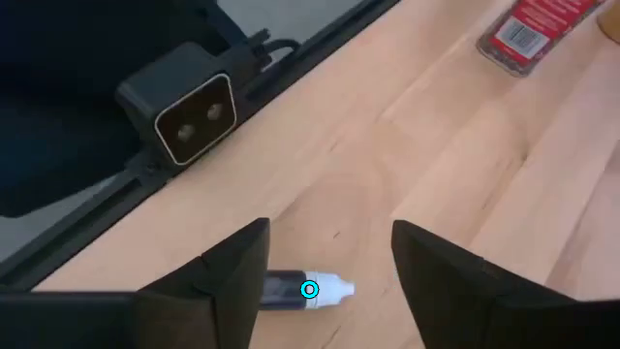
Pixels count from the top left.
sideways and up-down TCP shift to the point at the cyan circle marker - 10 mm left, then 45 mm down
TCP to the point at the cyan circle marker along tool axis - 23 mm
